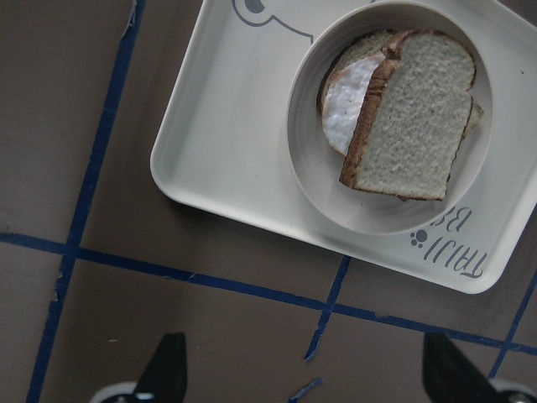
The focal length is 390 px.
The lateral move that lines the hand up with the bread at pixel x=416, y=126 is 10.5 cm to the right.
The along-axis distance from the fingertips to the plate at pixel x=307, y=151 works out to 22.1 cm.
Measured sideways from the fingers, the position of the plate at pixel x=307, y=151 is 2.1 cm to the right.
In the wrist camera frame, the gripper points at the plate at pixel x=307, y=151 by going up.
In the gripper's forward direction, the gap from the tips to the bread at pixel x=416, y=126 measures 17.0 cm.
